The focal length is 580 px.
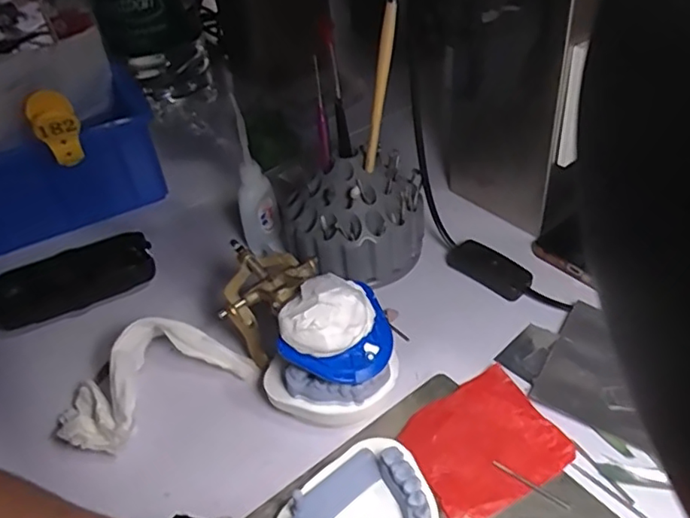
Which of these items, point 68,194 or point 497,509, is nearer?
point 497,509

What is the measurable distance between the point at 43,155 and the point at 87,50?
0.106m

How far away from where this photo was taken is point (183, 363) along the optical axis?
1.304 feet

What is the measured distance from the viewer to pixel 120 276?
17.55 inches

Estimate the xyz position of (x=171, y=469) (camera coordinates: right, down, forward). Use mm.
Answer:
(-102, 124, 350)

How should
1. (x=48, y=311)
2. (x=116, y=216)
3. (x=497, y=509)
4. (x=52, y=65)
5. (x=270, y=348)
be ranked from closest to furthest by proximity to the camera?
(x=497, y=509), (x=270, y=348), (x=48, y=311), (x=52, y=65), (x=116, y=216)

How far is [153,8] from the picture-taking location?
0.609m

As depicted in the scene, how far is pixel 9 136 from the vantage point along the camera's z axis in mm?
490

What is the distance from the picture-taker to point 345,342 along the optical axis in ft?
1.021

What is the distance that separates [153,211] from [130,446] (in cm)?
25.4

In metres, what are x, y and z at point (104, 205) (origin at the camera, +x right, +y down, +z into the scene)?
(-0.215, -0.047, 0.534)

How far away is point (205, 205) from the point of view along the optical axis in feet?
1.780

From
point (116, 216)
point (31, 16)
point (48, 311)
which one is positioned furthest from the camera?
point (31, 16)

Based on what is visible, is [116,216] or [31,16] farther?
[31,16]

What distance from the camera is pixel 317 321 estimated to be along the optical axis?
306mm

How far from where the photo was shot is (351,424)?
336 millimetres

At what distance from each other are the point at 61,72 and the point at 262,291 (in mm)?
278

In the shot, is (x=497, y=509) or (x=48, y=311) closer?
(x=497, y=509)

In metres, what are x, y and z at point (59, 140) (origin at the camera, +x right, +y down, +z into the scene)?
(-0.223, -0.093, 0.469)

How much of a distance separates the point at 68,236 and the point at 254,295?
259mm

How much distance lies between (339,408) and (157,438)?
4.67 inches

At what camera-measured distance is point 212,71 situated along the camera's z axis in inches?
27.50

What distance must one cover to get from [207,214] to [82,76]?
0.502ft
